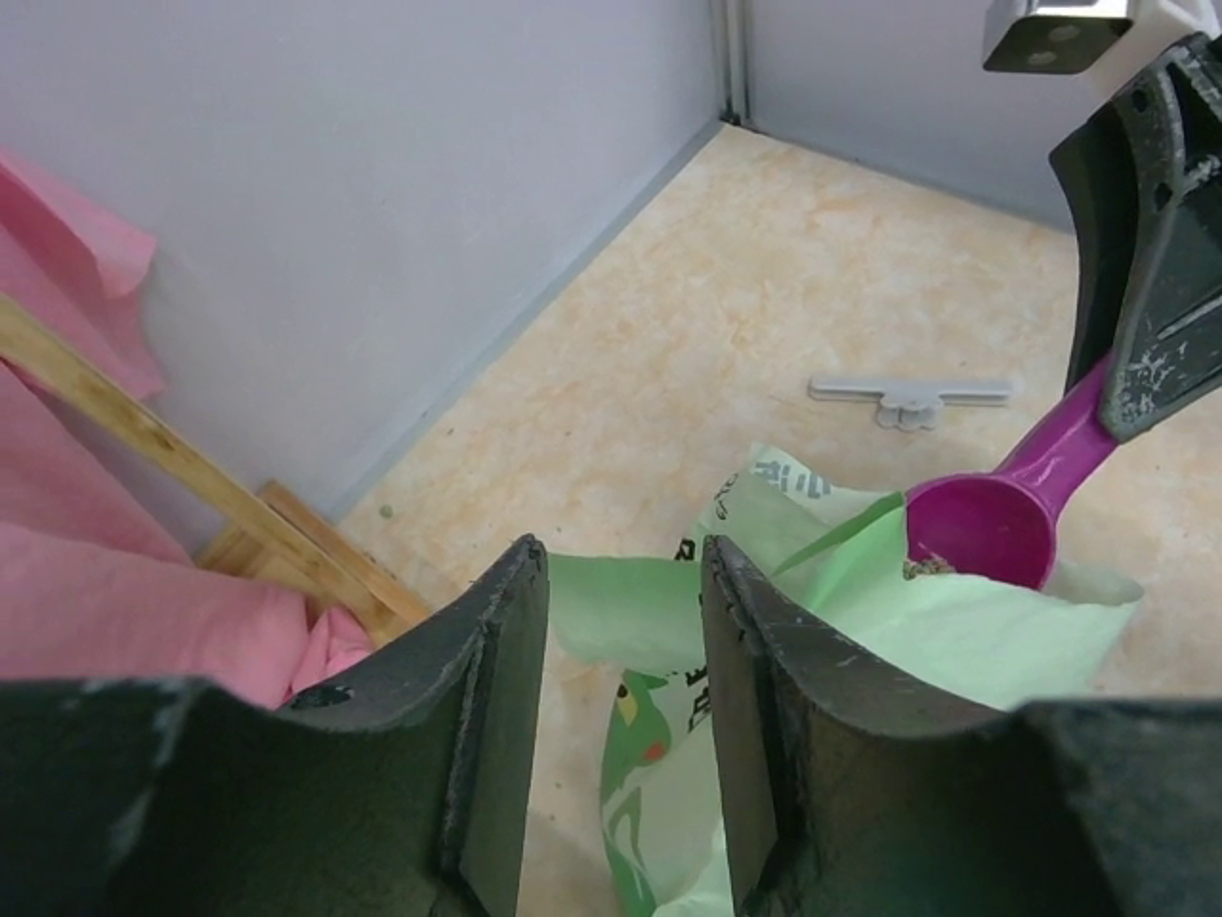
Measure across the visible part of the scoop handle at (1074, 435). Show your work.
Physical span ≈ 2.3 cm
Edge pixels: (1049, 413), (1102, 459)
Span in pixels = √((1102 − 1049)² + (459 − 413)²) = 70 px
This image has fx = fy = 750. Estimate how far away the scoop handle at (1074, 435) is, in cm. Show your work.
Depth = focal length × physical span / span in pixels = 750 × 2.3 / 70 = 24.6 cm
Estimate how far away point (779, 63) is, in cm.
76.0
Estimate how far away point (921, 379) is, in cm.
59.2
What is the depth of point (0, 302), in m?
0.276
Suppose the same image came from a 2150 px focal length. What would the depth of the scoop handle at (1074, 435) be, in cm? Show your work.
Depth = focal length × physical span / span in pixels = 2150 × 2.3 / 70 = 70.6 cm
